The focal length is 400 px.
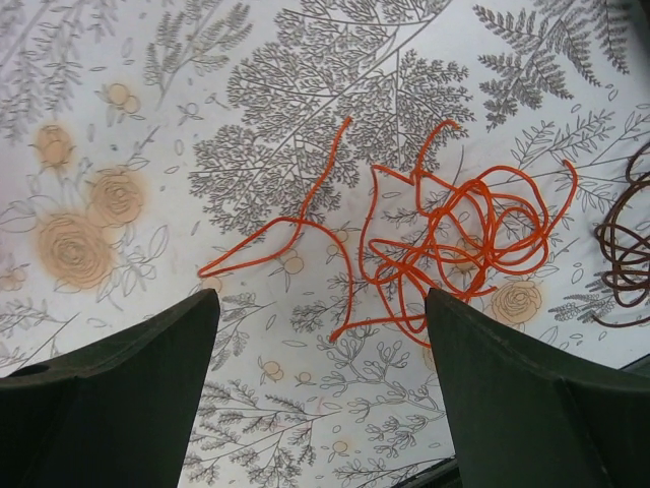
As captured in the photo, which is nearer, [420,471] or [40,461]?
[40,461]

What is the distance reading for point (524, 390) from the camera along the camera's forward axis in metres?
0.077

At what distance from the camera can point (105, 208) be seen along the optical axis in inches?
8.28

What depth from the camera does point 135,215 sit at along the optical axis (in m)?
0.211

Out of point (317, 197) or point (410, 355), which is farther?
point (410, 355)

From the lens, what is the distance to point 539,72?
0.182 metres

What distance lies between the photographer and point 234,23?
0.182 metres

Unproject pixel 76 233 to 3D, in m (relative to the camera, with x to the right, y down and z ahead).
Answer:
(-0.135, -0.008, 0.215)

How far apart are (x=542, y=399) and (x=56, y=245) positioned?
0.240 m

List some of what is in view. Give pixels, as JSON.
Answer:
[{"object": "orange cable", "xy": [446, 244]}, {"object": "brown cable", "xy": [623, 253]}]

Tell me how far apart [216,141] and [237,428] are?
17.3 cm

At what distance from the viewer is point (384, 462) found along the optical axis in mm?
251

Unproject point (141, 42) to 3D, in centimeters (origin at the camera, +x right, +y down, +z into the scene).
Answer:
(-8.6, -9.7, 18.6)

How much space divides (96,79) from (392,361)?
0.699 feet

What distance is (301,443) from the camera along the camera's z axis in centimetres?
25.0

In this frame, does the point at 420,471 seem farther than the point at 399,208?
Yes

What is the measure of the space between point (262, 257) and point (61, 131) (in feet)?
0.392

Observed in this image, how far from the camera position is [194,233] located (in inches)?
8.36
